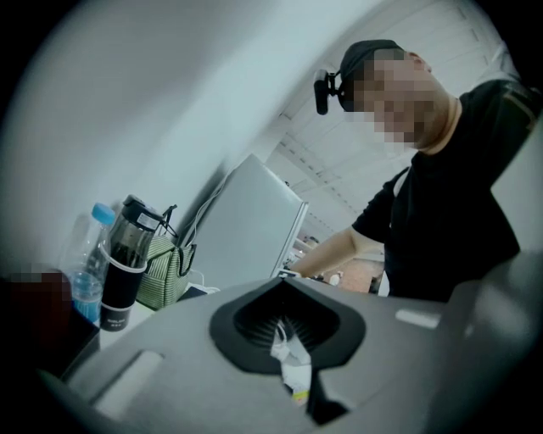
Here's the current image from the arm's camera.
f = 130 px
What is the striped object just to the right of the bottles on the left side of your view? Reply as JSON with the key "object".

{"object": "green striped bag"}

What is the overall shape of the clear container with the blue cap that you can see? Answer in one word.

Cylindrical

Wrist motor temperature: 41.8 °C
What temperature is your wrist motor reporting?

41.8 °C

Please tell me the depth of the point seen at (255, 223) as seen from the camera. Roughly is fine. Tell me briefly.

68 cm, roughly.

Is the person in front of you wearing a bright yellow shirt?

No, the shirt is black.

